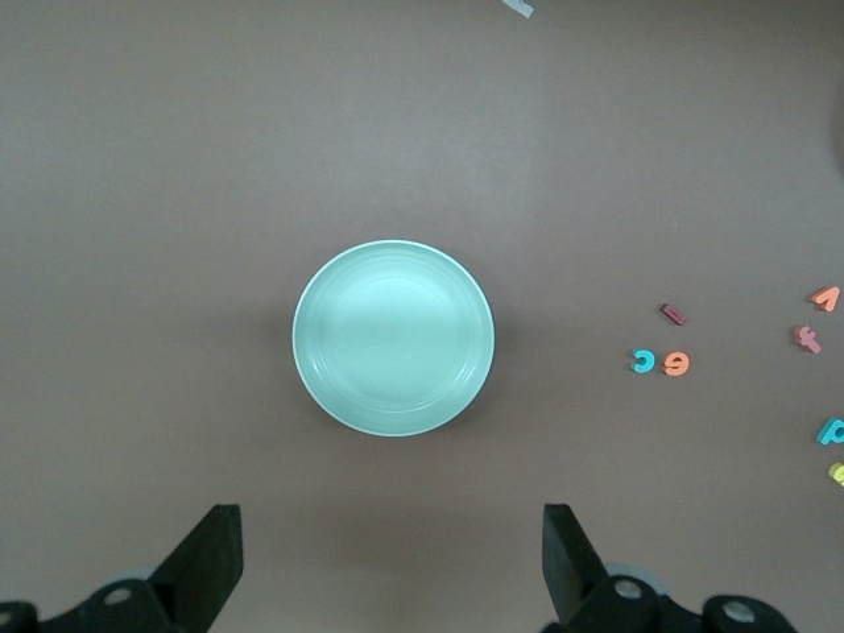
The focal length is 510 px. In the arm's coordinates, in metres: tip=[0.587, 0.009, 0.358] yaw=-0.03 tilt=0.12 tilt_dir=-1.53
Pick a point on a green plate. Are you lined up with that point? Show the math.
Green plate: pixel (393, 335)
Going straight down, the gripper lands at: (412, 311)
Gap right in the picture ≈ -0.019 m
Gap up in the picture ≈ -0.026 m
Picture right, in the arm's axes = (cos(yaw), sin(yaw)) = (cos(-0.03), sin(-0.03)) = (1.000, -0.030)
Picture up, in the arm's axes = (-sin(yaw), cos(yaw)) = (0.030, 1.000)
Move = gap right × picture right + gap up × picture up = -0.019 × (1.000, -0.030) + (-0.026) × (0.030, 1.000) = (-0.020, -0.025) m
Target = tip + move = (0.587, 0.009) + (-0.020, -0.025) = (0.567, -0.016) m
Length of the move = √((-0.020)² + (-0.025)²) = 0.032 m
Lined up (within 0.02 m)? 0.032 ≥ 0.02, so no
